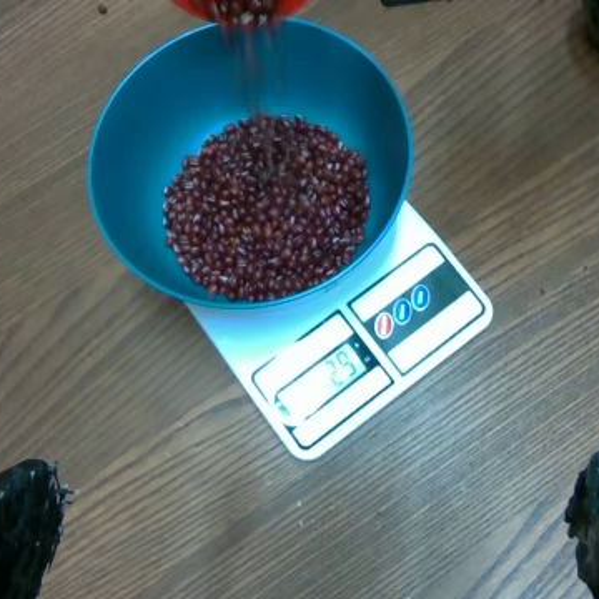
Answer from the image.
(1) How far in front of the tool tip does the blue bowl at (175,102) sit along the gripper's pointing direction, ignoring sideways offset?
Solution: 27.0 centimeters
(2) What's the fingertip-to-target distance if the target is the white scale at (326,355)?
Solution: 23.4 centimeters
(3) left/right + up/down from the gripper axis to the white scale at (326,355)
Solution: Right: 0.2 centimeters, down: 10.2 centimeters
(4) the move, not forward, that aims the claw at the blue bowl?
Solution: Left: 8.8 centimeters, up: 3.7 centimeters
